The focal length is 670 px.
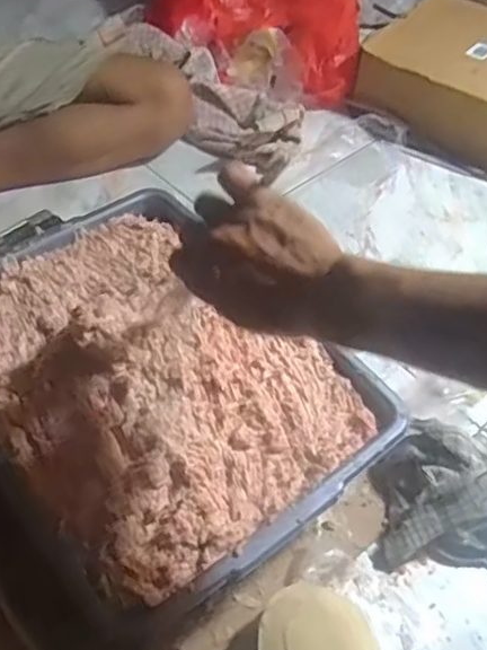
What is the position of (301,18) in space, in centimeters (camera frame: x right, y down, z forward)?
(9.1, -48.4, 108.6)

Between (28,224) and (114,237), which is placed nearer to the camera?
(114,237)

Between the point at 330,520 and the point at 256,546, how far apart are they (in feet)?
0.52

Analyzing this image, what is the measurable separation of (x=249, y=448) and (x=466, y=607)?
246 mm

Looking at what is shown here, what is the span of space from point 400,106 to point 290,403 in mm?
624

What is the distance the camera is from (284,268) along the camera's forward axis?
1.339 feet

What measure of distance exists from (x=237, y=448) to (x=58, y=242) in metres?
0.30

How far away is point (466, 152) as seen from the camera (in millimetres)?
999

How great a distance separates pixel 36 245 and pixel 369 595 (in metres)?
0.46

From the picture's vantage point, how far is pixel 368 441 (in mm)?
558

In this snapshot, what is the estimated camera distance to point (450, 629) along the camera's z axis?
0.58m

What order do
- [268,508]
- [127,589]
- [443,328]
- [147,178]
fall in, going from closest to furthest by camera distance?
[443,328], [127,589], [268,508], [147,178]

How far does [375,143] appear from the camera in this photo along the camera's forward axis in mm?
1003

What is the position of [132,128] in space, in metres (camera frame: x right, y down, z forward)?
(-0.149, -0.263, 0.902)

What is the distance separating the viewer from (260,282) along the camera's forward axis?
41.5 centimetres

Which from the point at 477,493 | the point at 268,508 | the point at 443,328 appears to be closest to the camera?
the point at 443,328

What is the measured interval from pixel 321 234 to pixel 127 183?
0.57m

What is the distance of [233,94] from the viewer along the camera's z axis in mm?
980

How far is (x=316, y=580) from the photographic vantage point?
0.59 m

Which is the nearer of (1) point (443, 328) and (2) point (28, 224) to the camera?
(1) point (443, 328)

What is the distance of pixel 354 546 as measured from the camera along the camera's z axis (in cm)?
61.2

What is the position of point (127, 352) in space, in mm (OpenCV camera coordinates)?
(-97, 23, 557)

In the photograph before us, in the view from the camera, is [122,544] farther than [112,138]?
No
